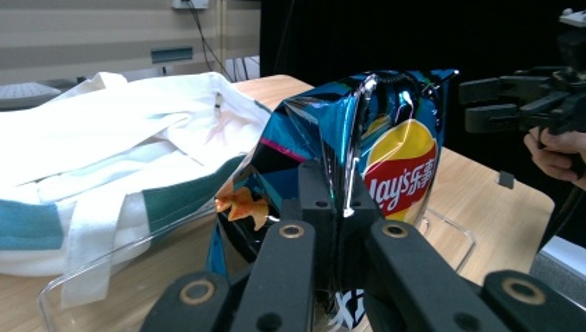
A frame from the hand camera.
<question>How far does pixel (x=82, y=29) sit from pixel (x=261, y=206)?
(A) 2809 millimeters
(B) 1418 millimeters</question>
<answer>B</answer>
<question>What is the true 3D distance from pixel (x=531, y=85) to the bag located at (x=386, y=159)?
(A) 290 millimeters
(B) 583 millimeters
(C) 1170 millimeters
(D) 2348 millimeters</question>
<answer>A</answer>
<question>How much extra distance from the camera does pixel (x=111, y=25) have compared with the bag located at (x=386, y=159)?
(A) 2444 millimeters
(B) 1633 millimeters
(C) 1091 millimeters</question>
<answer>C</answer>
<question>How far are pixel (x=209, y=60) and pixel (x=505, y=226) from each other?
(A) 671 millimeters
(B) 1017 millimeters
(C) 2334 millimeters
(D) 1541 millimeters</question>
<answer>D</answer>
